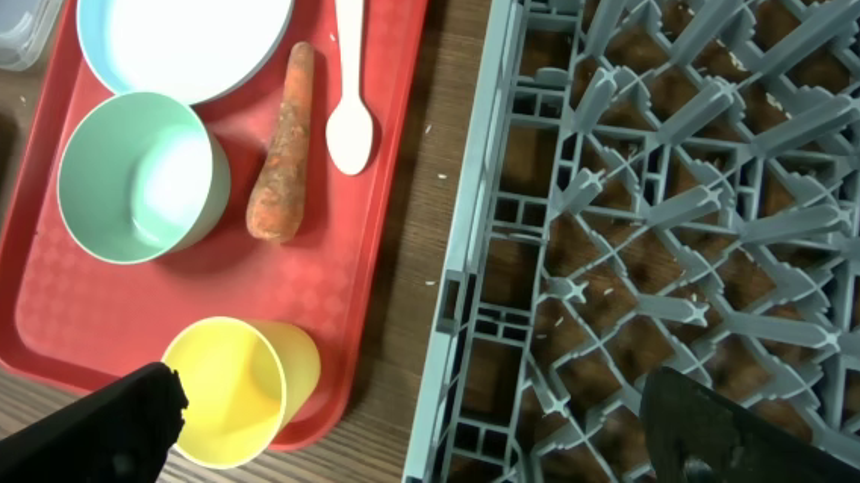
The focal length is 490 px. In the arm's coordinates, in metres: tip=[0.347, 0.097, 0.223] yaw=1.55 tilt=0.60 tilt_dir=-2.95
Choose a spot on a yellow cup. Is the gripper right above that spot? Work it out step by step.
Yellow cup: at (243, 362)
Going straight down, the gripper lands at: (452, 329)
Error right in the picture ≈ -0.135 m
Error up in the picture ≈ -0.029 m
Picture right, in the arm's axes = (cos(yaw), sin(yaw)) = (cos(1.55), sin(1.55)) = (0.021, 1.000)
Picture up, in the arm's axes = (-sin(yaw), cos(yaw)) = (-1.000, 0.021)
Move = error right × picture right + error up × picture up = -0.135 × (0.021, 1.000) + (-0.029) × (-1.000, 0.021) = (0.026, -0.136) m
Goal = tip + move = (0.347, 0.097) + (0.026, -0.136) = (0.373, -0.039) m
Distance to move = √(0.026² + (-0.136)²) = 0.138 m
Lined up (within 0.02 m)? 0.138 ≥ 0.02, so no
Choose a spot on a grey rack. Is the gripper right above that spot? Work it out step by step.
Grey rack: at (822, 152)
Going straight down, the gripper lands at: (452, 329)
Error right in the picture ≈ 0.217 m
Error up in the picture ≈ 0.099 m
Picture right, in the arm's axes = (cos(yaw), sin(yaw)) = (cos(1.55), sin(1.55)) = (0.021, 1.000)
Picture up, in the arm's axes = (-sin(yaw), cos(yaw)) = (-1.000, 0.021)
Move = error right × picture right + error up × picture up = 0.217 × (0.021, 1.000) + 0.099 × (-1.000, 0.021) = (-0.094, 0.219) m
Goal = tip + move = (0.347, 0.097) + (-0.094, 0.219) = (0.253, 0.316) m
Distance to move = √((-0.094)² + 0.219²) = 0.238 m
Lined up (within 0.02 m)? 0.238 ≥ 0.02, so no
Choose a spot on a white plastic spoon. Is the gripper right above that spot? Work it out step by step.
White plastic spoon: at (350, 120)
Going straight down, the gripper lands at: (452, 329)
Error right in the picture ≈ -0.077 m
Error up in the picture ≈ 0.135 m
Picture right, in the arm's axes = (cos(yaw), sin(yaw)) = (cos(1.55), sin(1.55)) = (0.021, 1.000)
Picture up, in the arm's axes = (-sin(yaw), cos(yaw)) = (-1.000, 0.021)
Move = error right × picture right + error up × picture up = -0.077 × (0.021, 1.000) + 0.135 × (-1.000, 0.021) = (-0.137, -0.074) m
Goal = tip + move = (0.347, 0.097) + (-0.137, -0.074) = (0.210, 0.023) m
Distance to move = √((-0.137)² + (-0.074)²) = 0.156 m
Lined up (within 0.02 m)? 0.156 ≥ 0.02, so no
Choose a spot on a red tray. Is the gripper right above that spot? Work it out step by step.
Red tray: at (85, 317)
Going straight down, the gripper lands at: (452, 329)
Error right in the picture ≈ -0.285 m
Error up in the picture ≈ -0.005 m (measured in the arm's xy plane; from this camera angle, the point appears above the landing spot)
Picture right, in the arm's axes = (cos(yaw), sin(yaw)) = (cos(1.55), sin(1.55)) = (0.021, 1.000)
Picture up, in the arm's axes = (-sin(yaw), cos(yaw)) = (-1.000, 0.021)
Move = error right × picture right + error up × picture up = -0.285 × (0.021, 1.000) + (-0.005) × (-1.000, 0.021) = (-0.001, -0.285) m
Goal = tip + move = (0.347, 0.097) + (-0.001, -0.285) = (0.346, -0.188) m
Distance to move = √((-0.001)² + (-0.285)²) = 0.285 m
Lined up (within 0.02 m)? 0.285 ≥ 0.02, so no
